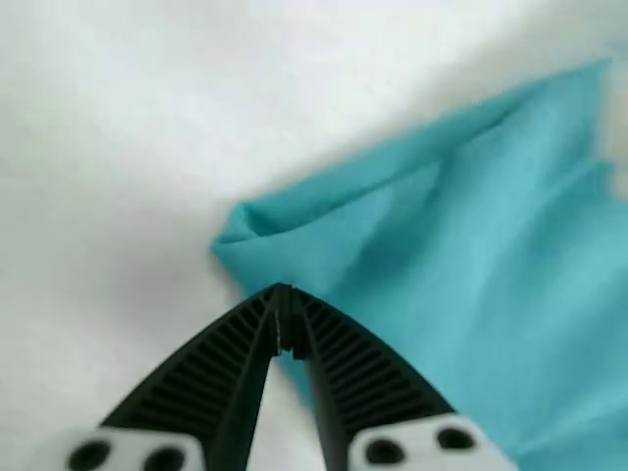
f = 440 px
I'd like the distance from the camera to the spot at [282, 452]. Answer in a sentence.
The camera sees the spot at [282, 452] at a depth of 0.180m.
What's the distance between the spot at [191, 224] and the spot at [285, 314]? Answer in a sentence.
The distance separating the spot at [191, 224] and the spot at [285, 314] is roughly 0.048m.
How far away does the spot at [20, 162] sit from the point where this was shot? Answer in a sentence.
The spot at [20, 162] lies at roughly 0.135m from the camera.
